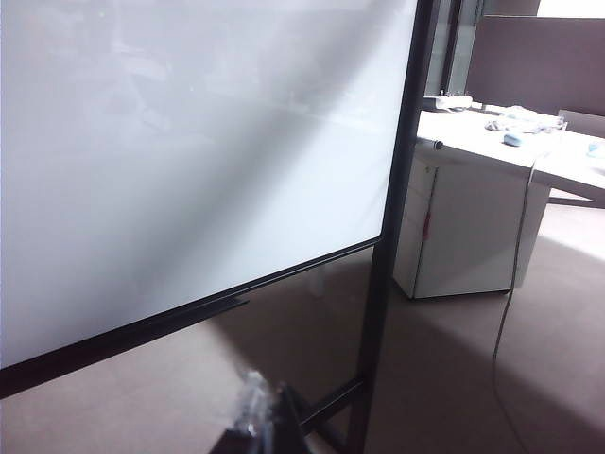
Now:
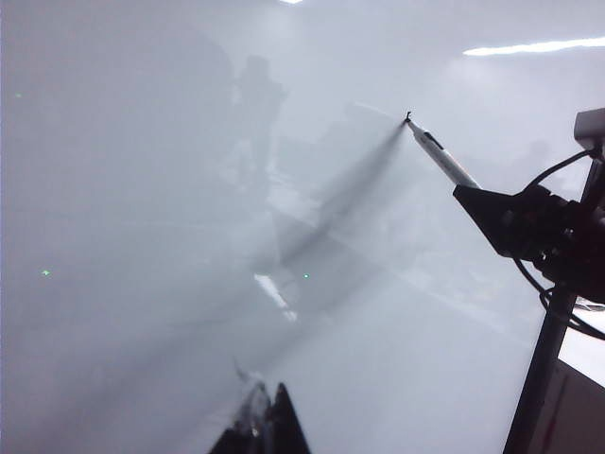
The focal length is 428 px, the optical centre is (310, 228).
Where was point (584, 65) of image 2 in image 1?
out of view
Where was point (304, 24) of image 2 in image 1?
out of view
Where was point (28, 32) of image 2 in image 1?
out of view
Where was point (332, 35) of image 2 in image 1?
out of view
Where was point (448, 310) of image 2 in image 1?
out of view
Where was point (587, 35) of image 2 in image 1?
out of view
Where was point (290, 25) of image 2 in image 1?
out of view
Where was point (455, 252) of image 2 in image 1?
out of view
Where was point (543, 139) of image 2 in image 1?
out of view
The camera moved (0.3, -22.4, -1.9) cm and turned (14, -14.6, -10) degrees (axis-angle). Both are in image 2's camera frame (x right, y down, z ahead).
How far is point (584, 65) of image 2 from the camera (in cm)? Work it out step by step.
Same point in image 1: out of view, so can't triangulate
Estimated depth ~ 53.3 cm
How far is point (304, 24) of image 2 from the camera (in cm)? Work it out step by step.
Same point in image 1: out of view, so can't triangulate
Estimated depth ~ 31.2 cm
